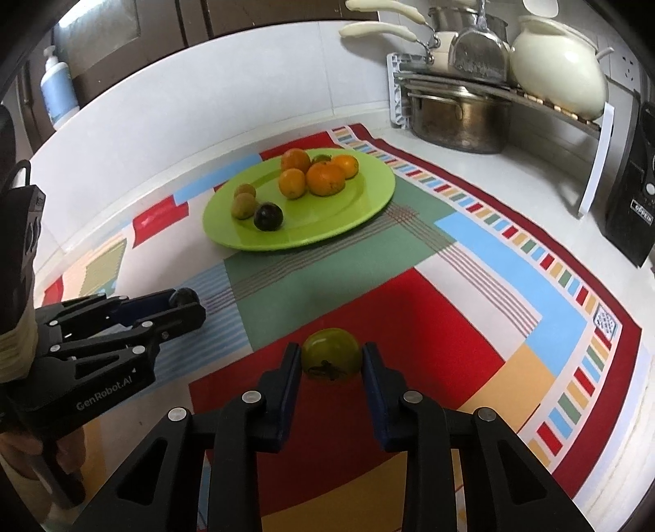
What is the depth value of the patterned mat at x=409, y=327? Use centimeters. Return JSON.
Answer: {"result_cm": 15.5}
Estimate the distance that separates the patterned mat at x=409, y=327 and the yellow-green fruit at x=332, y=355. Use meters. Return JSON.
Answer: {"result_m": 0.068}
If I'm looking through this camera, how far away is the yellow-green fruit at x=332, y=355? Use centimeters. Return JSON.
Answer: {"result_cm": 11.0}
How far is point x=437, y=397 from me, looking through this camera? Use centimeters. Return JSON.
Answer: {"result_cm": 12.3}
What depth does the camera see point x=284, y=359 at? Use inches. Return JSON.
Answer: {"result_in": 4.1}
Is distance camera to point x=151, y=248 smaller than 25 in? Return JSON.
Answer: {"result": true}
